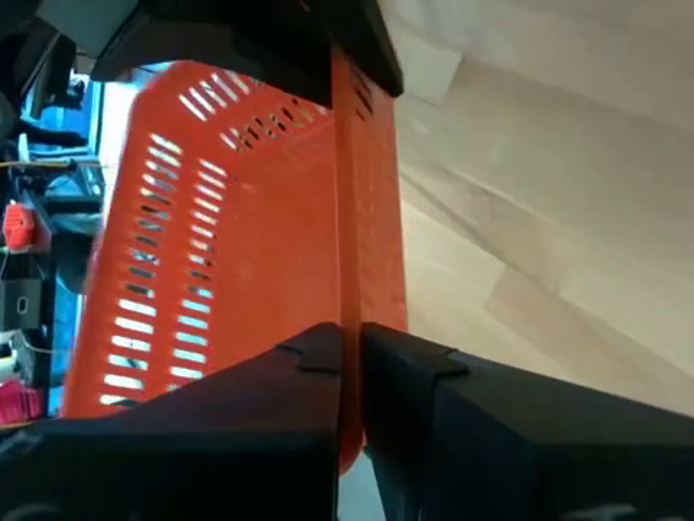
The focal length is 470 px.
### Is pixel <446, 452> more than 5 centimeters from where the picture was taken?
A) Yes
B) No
A

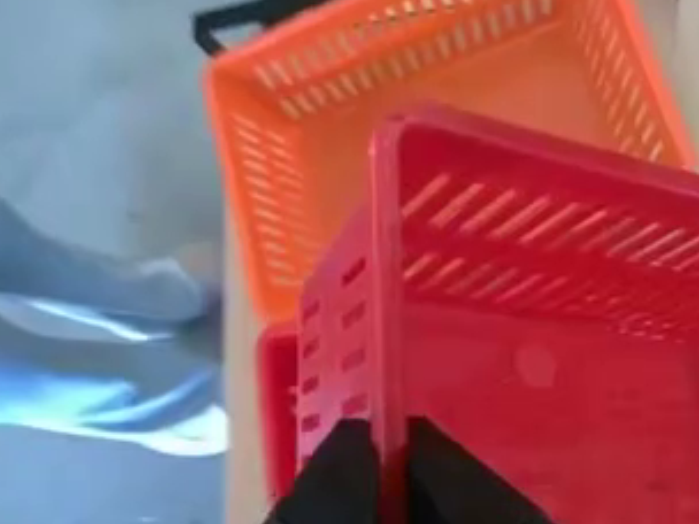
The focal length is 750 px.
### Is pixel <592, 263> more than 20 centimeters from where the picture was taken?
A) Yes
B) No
B

